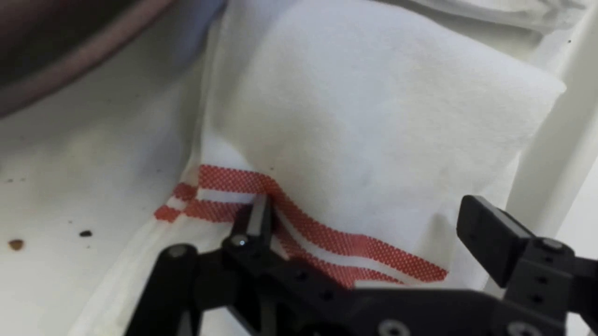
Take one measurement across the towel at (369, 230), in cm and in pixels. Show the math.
Actual size ≈ 15.7 cm
Edges: (192, 151), (485, 282)
Apparent size = √((485 − 192)² + (282 − 151)²) = 321 px
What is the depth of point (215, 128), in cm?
14.4
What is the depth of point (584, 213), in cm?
20.6
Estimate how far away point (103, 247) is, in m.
0.16
